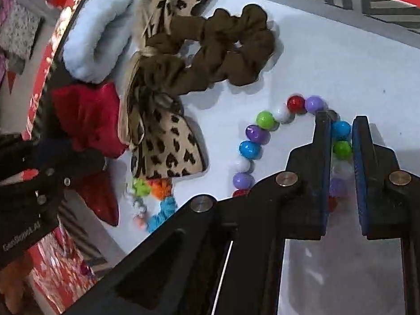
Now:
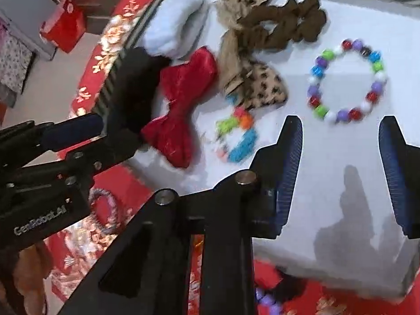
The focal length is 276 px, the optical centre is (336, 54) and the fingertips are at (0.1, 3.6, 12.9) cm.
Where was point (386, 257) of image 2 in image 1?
out of view
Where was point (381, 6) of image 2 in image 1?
[370, 29]
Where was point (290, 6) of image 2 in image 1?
[216, 24]
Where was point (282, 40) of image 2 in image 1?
[197, 82]
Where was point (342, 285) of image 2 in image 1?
out of view
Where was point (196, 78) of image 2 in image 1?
[100, 121]
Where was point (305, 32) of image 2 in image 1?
[232, 72]
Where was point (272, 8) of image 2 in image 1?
[198, 22]
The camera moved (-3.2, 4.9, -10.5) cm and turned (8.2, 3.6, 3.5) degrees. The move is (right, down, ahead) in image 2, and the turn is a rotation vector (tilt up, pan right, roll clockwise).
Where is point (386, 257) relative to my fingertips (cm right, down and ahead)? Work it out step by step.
In image 1: out of view, so can't triangulate
Estimated depth ≈ 15.3 cm
Right of the camera ≈ 3.5 cm
Down from the camera ≈ 14.2 cm
From the fingertips = (right, down, depth) - fingertips = (3.5, 14.2, 15.3) - (0.1, 3.6, 12.9) = (3.4, 10.6, 2.4) cm
Between the fingers? no
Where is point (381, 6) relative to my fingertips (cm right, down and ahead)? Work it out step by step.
In image 1: (370, 29)
Lens distortion: small
Corrected for the turn = (370, 29) rotated by (-8.2, -3.6, -3.5) degrees = (352, 67)
Shift in y = 67 - 6 = 61 px
Pixels from centre = 67 - 54 = 13 px
Depth = (focal length * move down - pixels from centre * move ahead) / shift = (276 * 4.9 - 13 * (-10.5)) / 61 = (1352.4 - (-136.5)) / 61 = 1488.9 / 61 = 24.4 cm
Right of the camera ≈ 4.1 cm
Down from the camera ≈ -4.4 cm
From the fingertips = (right, down, depth) - fingertips = (4.1, -4.4, 24.4) - (0.1, 3.6, 12.9) = (4.0, -8.0, 11.5) cm
Between the fingers? no
